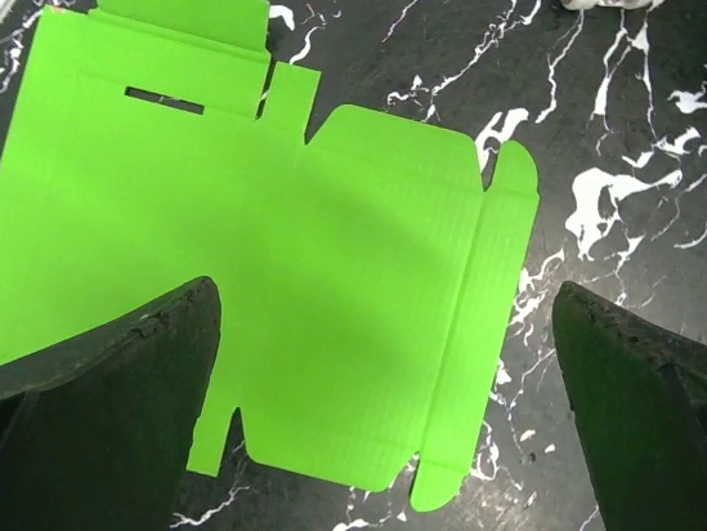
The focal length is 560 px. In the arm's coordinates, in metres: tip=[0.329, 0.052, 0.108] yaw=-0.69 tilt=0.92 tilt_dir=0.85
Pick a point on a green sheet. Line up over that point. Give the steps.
Green sheet: pixel (356, 244)
Spot straight below the gripper: (380, 277)
Offset right in the picture ≈ -0.011 m
Offset up in the picture ≈ 0.015 m
Picture right, in the arm's axes = (cos(yaw), sin(yaw)) = (cos(-0.69), sin(-0.69)) = (0.771, -0.637)
Picture up, in the arm's axes = (-sin(yaw), cos(yaw)) = (0.637, 0.771)
Move = offset right × picture right + offset up × picture up = -0.011 × (0.771, -0.637) + 0.015 × (0.637, 0.771) = (0.001, 0.019) m
Target = tip + move = (0.329, 0.052) + (0.001, 0.019) = (0.330, 0.071) m
Length of the move = √(0.001² + 0.019²) = 0.019 m
Already lined up (within 0.02 m)? 0.019 < 0.02, so yes
